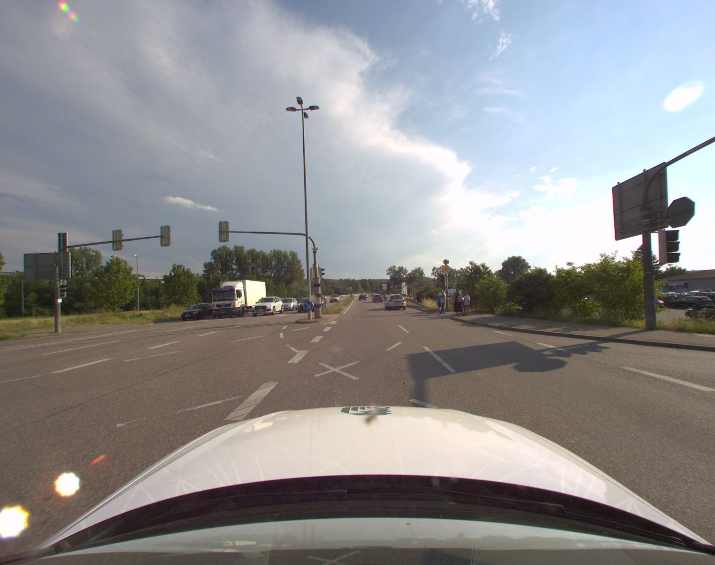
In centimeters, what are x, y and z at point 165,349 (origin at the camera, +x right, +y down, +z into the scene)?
(-595, 207, 933)

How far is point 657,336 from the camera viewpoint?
8.84m

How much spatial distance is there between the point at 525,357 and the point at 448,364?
1987 mm

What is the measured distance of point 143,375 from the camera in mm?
5890

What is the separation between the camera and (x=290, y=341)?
9.85 meters

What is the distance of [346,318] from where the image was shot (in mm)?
18576

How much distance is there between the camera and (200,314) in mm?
27339

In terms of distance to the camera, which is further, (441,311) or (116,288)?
(116,288)

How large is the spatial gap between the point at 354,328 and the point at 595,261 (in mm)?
12819

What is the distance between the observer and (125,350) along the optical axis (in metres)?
9.73

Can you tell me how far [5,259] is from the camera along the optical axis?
29248 mm

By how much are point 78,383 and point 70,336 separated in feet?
52.3

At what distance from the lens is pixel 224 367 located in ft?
21.2

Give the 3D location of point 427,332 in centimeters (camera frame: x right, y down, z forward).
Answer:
(269, 194, 1152)

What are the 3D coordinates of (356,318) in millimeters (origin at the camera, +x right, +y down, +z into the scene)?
(-61, 2249, 18727)

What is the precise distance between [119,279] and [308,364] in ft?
153

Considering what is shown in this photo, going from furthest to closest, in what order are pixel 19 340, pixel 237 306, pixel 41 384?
pixel 237 306, pixel 19 340, pixel 41 384

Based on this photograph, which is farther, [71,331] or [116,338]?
[71,331]

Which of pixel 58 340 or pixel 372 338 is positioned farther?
pixel 58 340

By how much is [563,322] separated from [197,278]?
62475 mm

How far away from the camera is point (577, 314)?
13.1m

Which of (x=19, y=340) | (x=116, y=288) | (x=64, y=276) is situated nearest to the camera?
(x=19, y=340)

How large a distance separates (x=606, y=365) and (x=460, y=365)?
2873 millimetres
